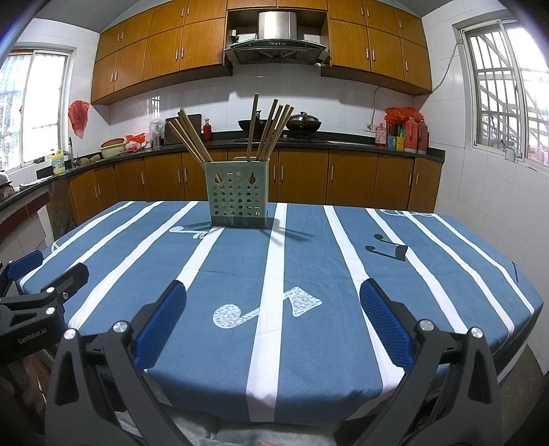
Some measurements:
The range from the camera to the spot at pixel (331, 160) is 149.5 centimetres.
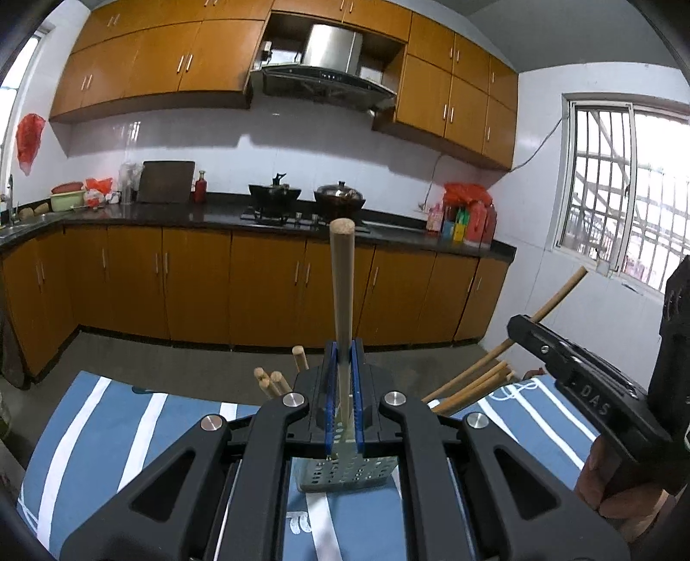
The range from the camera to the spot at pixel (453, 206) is 195.9 centimetres.
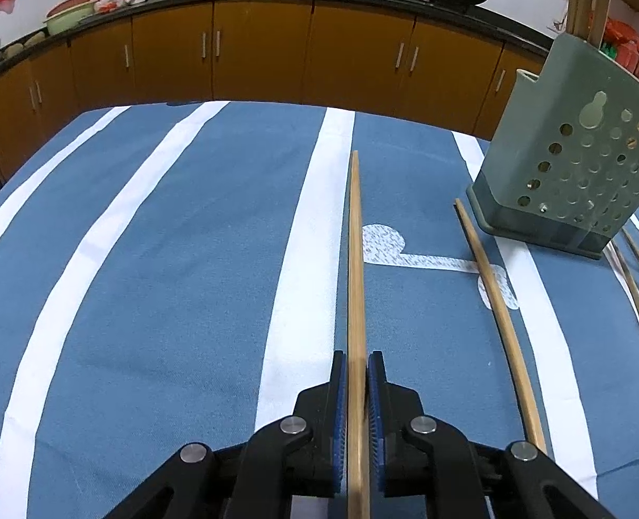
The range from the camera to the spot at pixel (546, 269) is 18.0 centimetres.
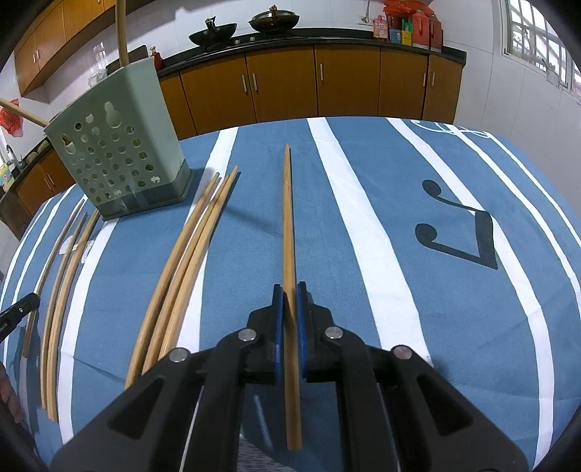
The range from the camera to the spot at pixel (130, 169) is 16.3 centimetres.
